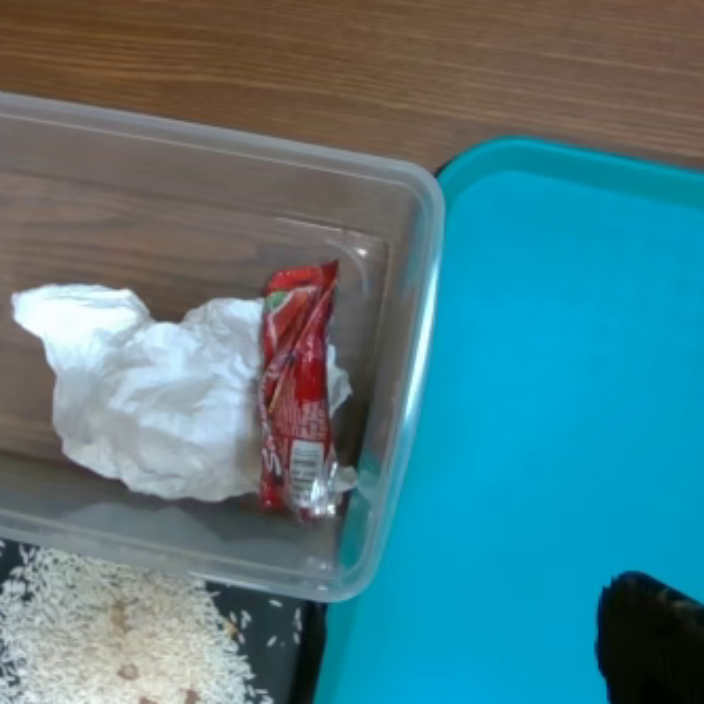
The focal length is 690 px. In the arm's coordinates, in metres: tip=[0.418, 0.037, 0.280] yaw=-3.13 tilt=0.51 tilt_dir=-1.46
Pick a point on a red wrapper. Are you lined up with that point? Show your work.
Red wrapper: at (299, 464)
Where the gripper would land: (300, 447)
Gap right in the image ≈ 0.000 m
Gap up in the image ≈ -0.008 m
Image right, in the arm's axes = (cos(yaw), sin(yaw)) = (cos(-3.13), sin(-3.13)) = (-1.000, -0.012)
Image up, in the arm's axes = (-sin(yaw), cos(yaw)) = (0.012, -1.000)
Move = gap right * image right + gap up * image up = 0.000 * (-1.000, -0.012) + (-0.008) * (0.012, -1.000) = (0.000, 0.008) m
Goal = tip + move = (0.418, 0.037) + (0.000, 0.008) = (0.418, 0.045) m
Distance to move = sqrt(0.000^2 + 0.008^2) = 0.008 m
Lined up (within 0.02 m)? 0.008 < 0.02, so yes
